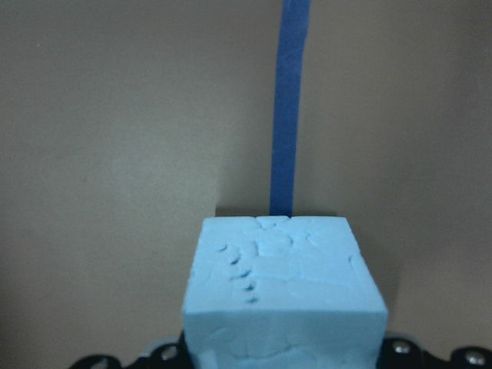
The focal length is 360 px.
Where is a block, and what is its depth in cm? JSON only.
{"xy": [282, 295], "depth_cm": 10.1}
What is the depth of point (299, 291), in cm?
10.3
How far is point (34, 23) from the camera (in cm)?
14.0
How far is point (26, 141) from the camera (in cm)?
15.6
